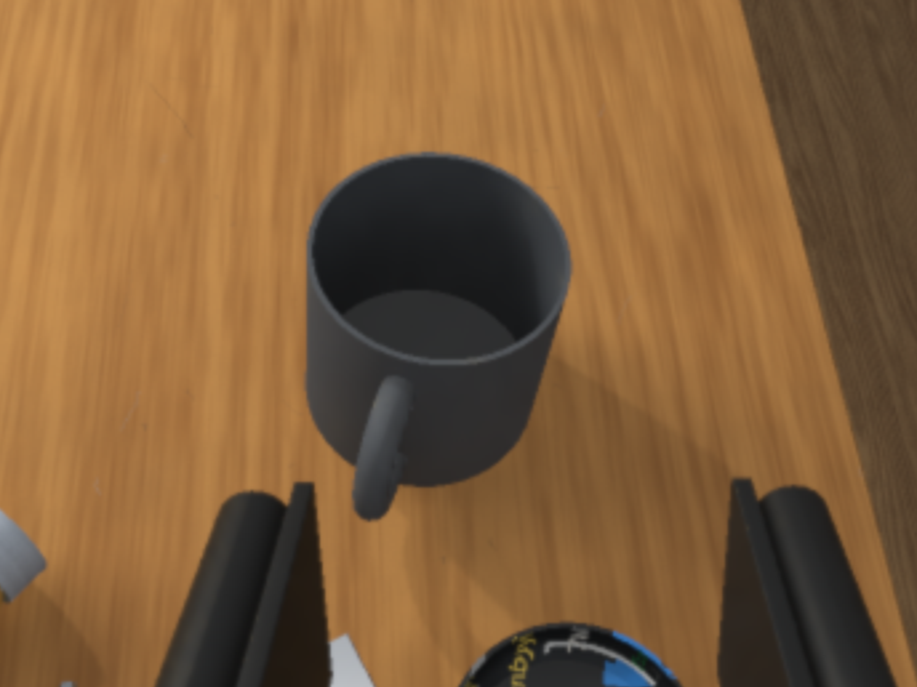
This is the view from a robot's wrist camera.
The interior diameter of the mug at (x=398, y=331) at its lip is 0.07 m.
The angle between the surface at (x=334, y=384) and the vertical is 0 deg.
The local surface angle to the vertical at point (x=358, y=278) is 0 deg.
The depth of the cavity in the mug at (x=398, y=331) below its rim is 0.07 m.
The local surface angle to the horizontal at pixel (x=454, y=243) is 90 deg.
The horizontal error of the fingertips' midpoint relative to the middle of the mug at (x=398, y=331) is 0.17 m.
